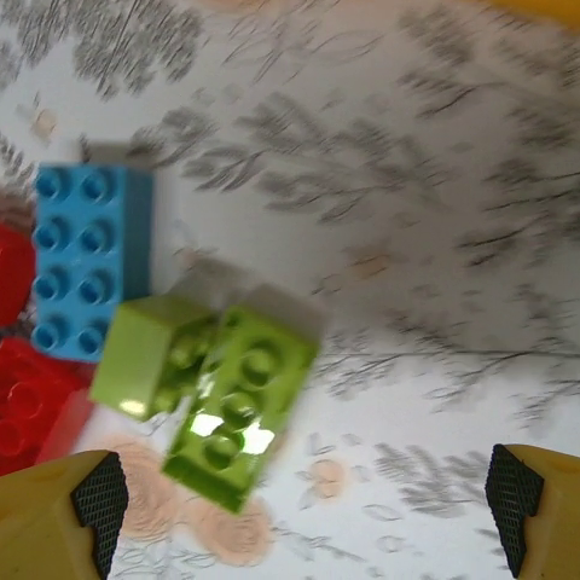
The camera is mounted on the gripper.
Which side of the blue brick @ x=92, y=236 would you tap to send it away from the middle of the picture, right or left?
A) left B) right
Answer: B
If this image loads line by line from the top down, which of the blue brick @ x=92, y=236 or the green brick @ x=255, y=369 appears on screen first?
A) the green brick B) the blue brick
Answer: B
A tight bounding box around the green brick @ x=255, y=369 must grow to also include the blue brick @ x=92, y=236. Which side edge has to be pushed outward, the left or right one?
A) left B) right
Answer: A
If you cropped rows off the top of the photo one at a time, which of the green brick @ x=255, y=369 or the blue brick @ x=92, y=236 would disappear first?
A) the green brick B) the blue brick
Answer: B
